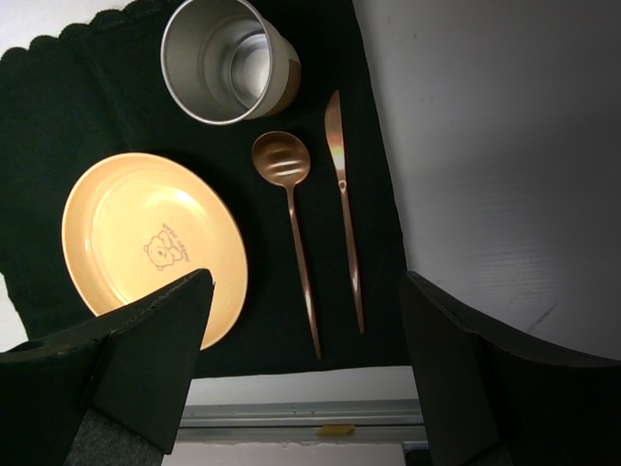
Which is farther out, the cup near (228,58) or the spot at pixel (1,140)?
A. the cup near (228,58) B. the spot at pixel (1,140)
B
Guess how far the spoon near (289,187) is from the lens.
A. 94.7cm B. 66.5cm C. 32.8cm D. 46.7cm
C
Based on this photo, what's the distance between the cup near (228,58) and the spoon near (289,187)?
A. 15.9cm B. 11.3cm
B
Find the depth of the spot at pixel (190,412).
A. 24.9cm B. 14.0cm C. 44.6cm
C
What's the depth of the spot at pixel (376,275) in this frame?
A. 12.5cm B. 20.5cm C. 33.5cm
C
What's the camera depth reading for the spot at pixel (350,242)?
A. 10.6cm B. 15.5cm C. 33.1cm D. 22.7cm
C
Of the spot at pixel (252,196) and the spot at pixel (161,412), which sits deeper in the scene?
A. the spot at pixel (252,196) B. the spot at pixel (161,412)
A
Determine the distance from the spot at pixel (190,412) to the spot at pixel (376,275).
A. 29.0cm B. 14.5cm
A
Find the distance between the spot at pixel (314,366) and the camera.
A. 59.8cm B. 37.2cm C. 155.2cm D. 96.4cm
B
